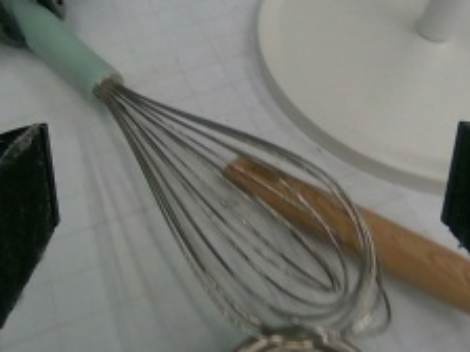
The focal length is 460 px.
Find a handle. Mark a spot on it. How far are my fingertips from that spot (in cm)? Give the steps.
Where the fingertips would meet: at (237, 161), depth ~ 11.2 cm
Handle: at (55, 42), depth ~ 26.0 cm
Forward = object depth - fingertip depth = 26.0 - 11.2 = 14.8 cm
Right of the fingertips ~ -9.2 cm
Down from the fingertips ~ -5.7 cm
Distance = sqrt(forward**2 + right**2 + down**2) = sqrt(14.8**2 + (-9.2)**2 + (-5.7)**2) = 18.3 cm
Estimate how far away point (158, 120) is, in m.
0.249
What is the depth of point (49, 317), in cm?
18.9
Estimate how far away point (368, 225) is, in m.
0.187
